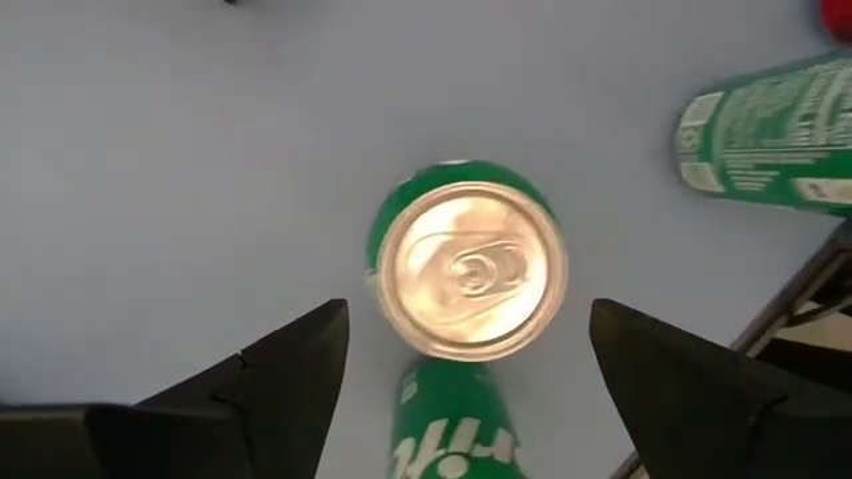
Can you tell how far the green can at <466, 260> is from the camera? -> 4.5 inches
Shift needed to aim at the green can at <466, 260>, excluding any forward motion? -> left by 0.0 inches, up by 0.5 inches
